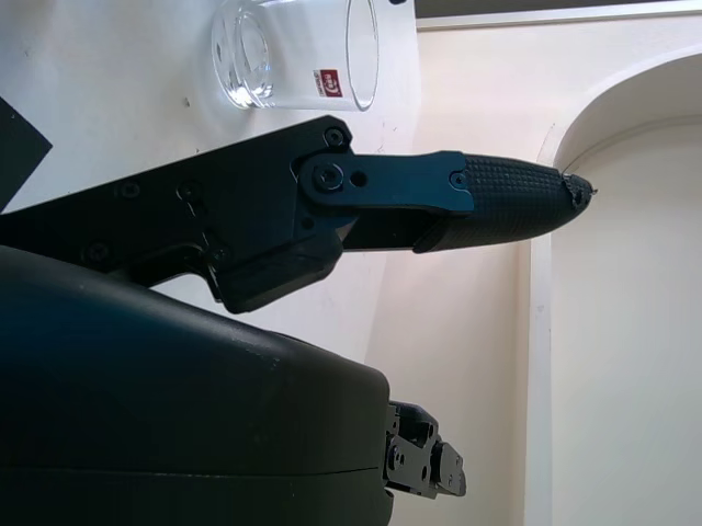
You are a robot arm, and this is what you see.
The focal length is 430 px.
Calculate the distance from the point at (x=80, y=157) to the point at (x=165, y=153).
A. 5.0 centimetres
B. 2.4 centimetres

A

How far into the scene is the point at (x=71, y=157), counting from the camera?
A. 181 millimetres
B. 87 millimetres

A

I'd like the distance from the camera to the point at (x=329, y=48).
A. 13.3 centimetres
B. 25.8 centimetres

B

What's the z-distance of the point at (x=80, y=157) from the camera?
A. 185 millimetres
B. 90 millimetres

A

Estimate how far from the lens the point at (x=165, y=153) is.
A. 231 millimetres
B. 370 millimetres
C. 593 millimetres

A

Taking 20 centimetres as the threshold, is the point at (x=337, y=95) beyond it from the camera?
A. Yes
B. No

A

